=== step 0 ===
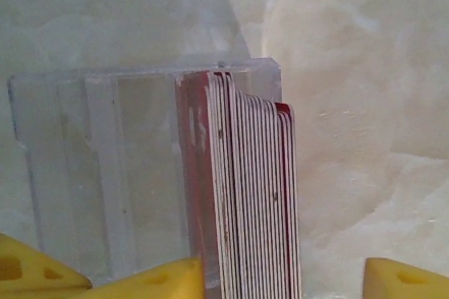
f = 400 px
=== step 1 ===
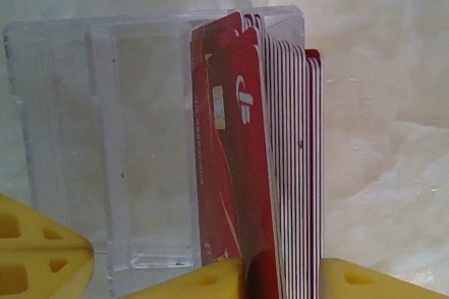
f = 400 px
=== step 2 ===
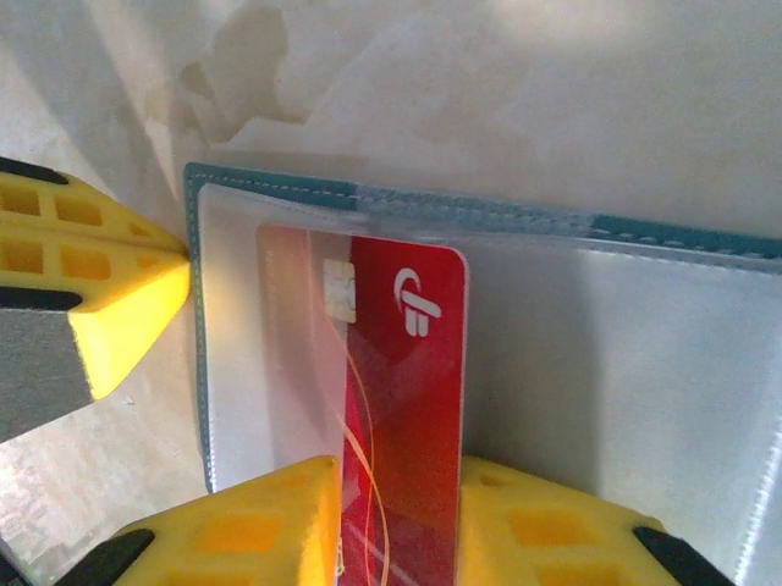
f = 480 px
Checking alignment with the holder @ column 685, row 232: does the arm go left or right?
Right.
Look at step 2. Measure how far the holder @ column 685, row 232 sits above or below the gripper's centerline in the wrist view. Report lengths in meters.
Up by 0.052 metres.
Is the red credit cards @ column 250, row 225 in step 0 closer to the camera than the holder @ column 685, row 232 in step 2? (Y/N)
N.
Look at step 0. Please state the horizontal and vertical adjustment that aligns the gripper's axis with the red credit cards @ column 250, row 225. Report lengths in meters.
Left by 0.008 metres, up by 0.009 metres.
